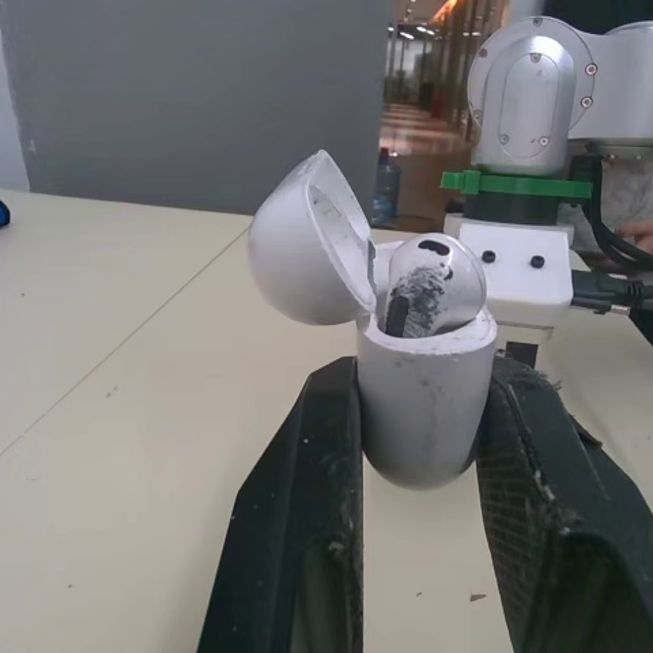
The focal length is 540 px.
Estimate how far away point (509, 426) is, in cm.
7.1
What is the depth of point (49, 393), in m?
0.304
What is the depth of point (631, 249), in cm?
26.3
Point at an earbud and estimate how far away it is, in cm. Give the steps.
Pixel: (437, 289)
Edges: (436, 234), (436, 333)
Apparent span = 333 − 234 = 99 px
True span ≈ 1.4 cm
Distance from the camera = focal length × true span / apparent span = 540 × 1.4 / 99 = 7.6 cm
